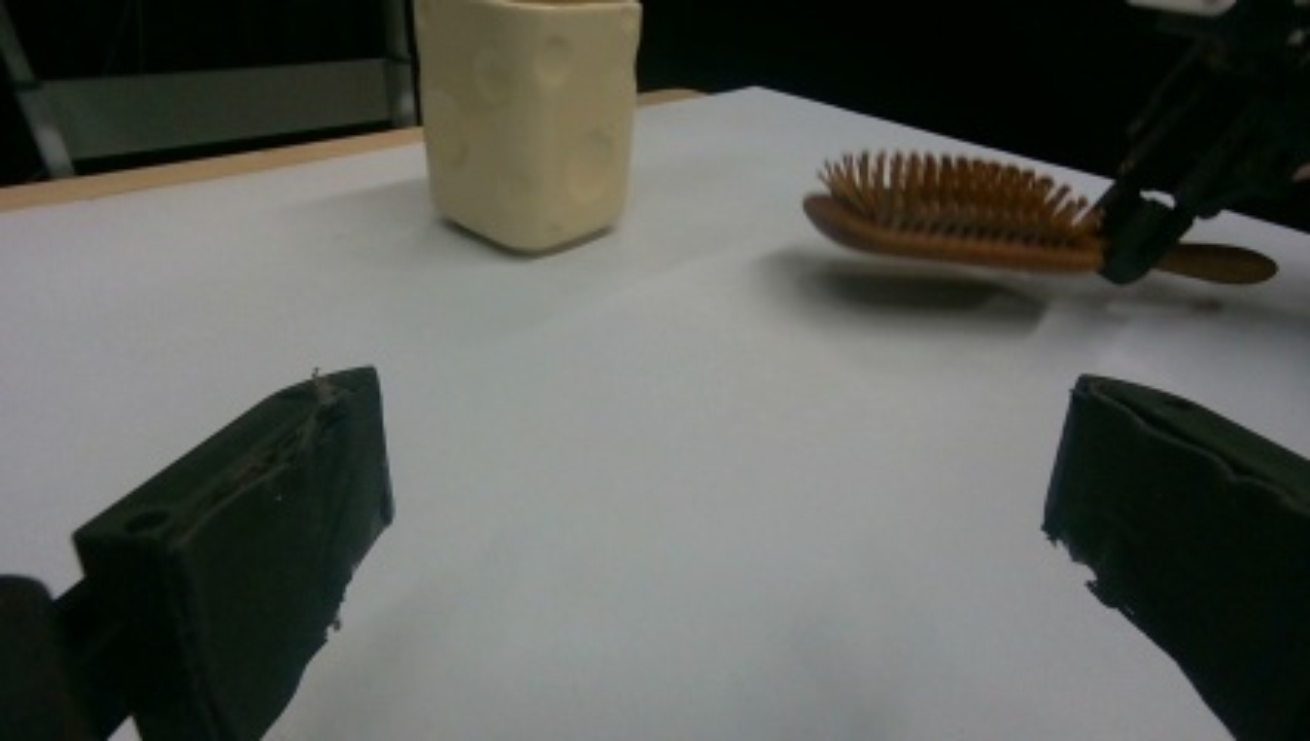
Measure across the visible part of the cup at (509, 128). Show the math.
Real size ≈ 9.8 cm
Opposite edges: (424, 128), (631, 128)
Apparent size = 631 - 424 = 207 px
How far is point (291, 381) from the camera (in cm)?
22.5
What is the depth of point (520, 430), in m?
0.217
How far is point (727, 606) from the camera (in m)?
0.170
